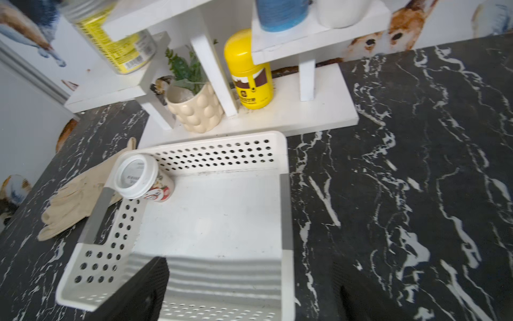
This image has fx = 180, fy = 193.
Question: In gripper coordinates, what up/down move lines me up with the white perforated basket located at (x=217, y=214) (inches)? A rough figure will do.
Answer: Down 5 inches

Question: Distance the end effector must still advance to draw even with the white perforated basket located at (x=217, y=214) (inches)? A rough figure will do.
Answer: 7 inches

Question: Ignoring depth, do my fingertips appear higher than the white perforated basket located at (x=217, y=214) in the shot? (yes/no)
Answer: No

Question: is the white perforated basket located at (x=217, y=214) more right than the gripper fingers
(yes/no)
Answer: No

